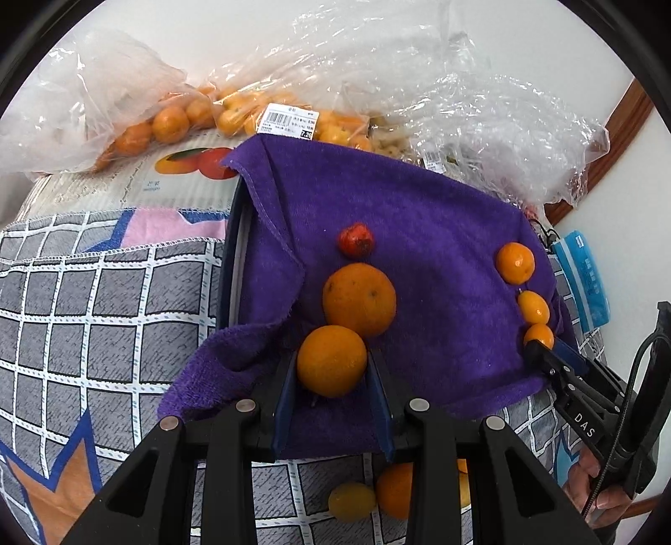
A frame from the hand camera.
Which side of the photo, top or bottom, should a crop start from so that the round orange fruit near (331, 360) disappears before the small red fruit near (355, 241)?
bottom
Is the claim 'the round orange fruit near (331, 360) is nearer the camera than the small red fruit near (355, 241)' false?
no
